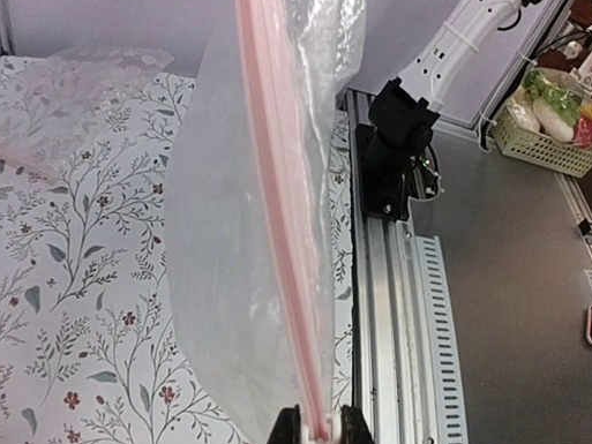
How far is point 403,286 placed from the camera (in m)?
0.475

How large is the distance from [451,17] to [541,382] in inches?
19.24

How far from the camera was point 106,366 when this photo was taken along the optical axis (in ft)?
1.115

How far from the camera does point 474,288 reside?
49.8cm

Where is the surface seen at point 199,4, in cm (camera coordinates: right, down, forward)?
(-17.1, -37.4, 59.4)

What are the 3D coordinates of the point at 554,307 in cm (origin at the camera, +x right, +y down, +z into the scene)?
(40.0, 13.3, 51.0)

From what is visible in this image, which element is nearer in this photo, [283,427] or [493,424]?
[283,427]

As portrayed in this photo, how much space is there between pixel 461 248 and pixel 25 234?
58.3cm

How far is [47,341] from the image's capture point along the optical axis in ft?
1.101

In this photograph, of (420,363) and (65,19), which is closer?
(420,363)

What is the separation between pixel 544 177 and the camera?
0.726 m

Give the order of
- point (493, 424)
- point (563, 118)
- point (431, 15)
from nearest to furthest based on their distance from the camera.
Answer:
1. point (493, 424)
2. point (431, 15)
3. point (563, 118)

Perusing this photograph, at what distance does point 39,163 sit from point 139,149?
5.75 inches

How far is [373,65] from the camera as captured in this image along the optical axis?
0.688 m

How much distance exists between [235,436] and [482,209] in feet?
1.680

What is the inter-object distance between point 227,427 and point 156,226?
9.56 inches

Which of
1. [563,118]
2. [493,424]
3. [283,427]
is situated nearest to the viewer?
[283,427]

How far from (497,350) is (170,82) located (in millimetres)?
654

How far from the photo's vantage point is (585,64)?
2.767ft

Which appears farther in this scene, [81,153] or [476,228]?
[476,228]

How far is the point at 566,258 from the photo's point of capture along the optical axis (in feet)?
1.915

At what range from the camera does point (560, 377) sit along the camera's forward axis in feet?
1.426

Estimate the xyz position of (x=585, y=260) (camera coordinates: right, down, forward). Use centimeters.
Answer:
(54.2, 7.2, 59.7)
